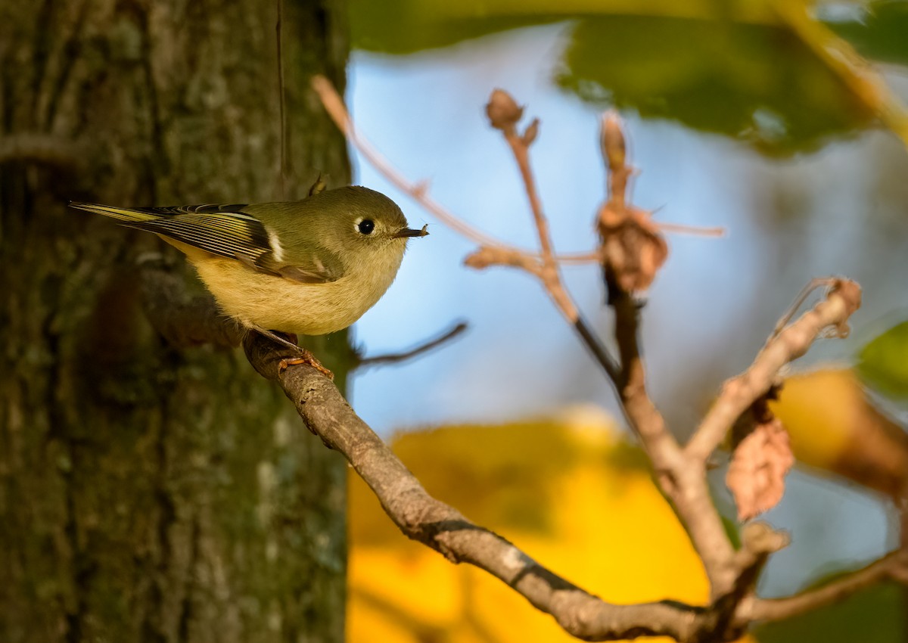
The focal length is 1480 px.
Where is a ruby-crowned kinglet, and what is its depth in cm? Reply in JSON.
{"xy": [287, 254], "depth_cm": 40.6}
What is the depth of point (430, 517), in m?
0.262
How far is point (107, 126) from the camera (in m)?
0.404
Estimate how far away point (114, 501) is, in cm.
39.4
